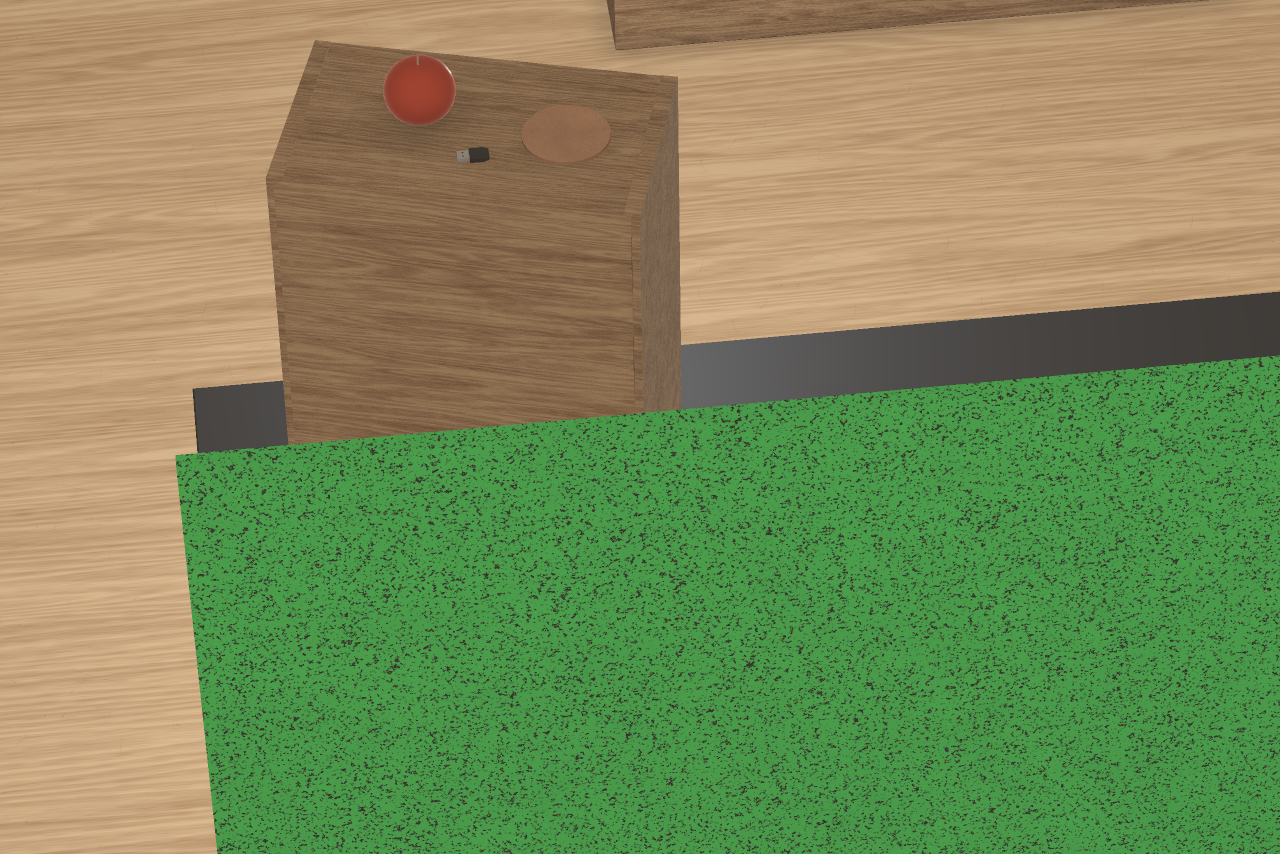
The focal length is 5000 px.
> The plug located at [473, 155] — depth, in centimeters? Leave out the unit.
491
> distance from camera to the point at [501, 325], in centimeters? Leave out the unit.
497
> From where this photo was taken, how far away is the point at [17, 397], in centimeters? Leave out the unit.
654
> For this image, determine the depth of the coaster located at [566, 135]. I need it in centimeters. Leave out the unit.
493
> In three-dimensional space, how far apart are the coaster located at [566, 135] and the plug located at [473, 155], in centimeters? Leave out the unit.
10
> Given the point at [317, 721] and the point at [1114, 227], return the one closer to the camera.
point at [317, 721]
> What's the range from the camera to the point at [657, 175], in centimeters? Leave out the unit.
494
